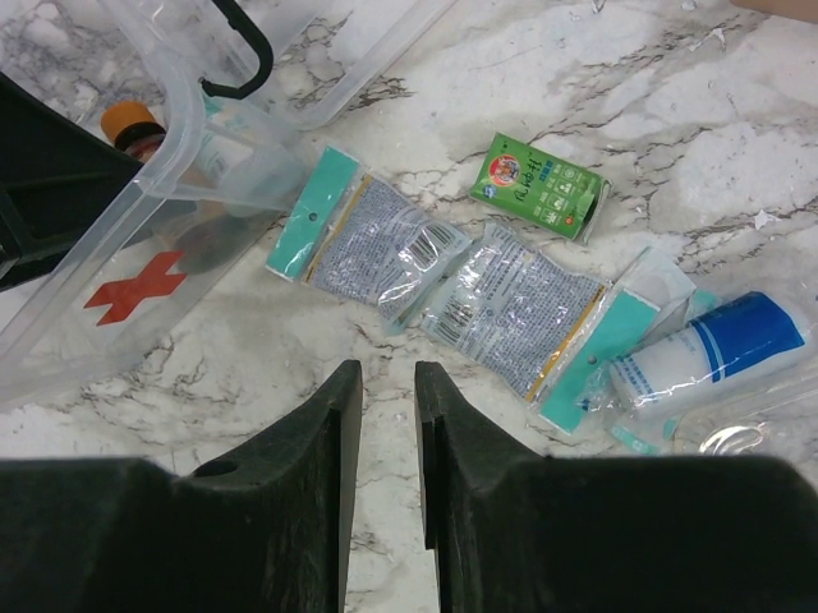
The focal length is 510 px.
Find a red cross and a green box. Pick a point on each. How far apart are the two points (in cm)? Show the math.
Red cross: at (123, 294), depth ≈ 24.6 cm
Green box: at (546, 190), depth ≈ 24.1 cm
Difference in the image plane ≈ 21.3 cm
Depth difference = 24.6 - 24.1 = 0.5 cm
Distance = sqrt(difference in the image plane^2 + depth difference^2) = sqrt(21.3^2 + 0.5^2) = 21.3 cm
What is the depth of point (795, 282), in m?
0.238
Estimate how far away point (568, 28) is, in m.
0.252
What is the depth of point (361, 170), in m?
0.284
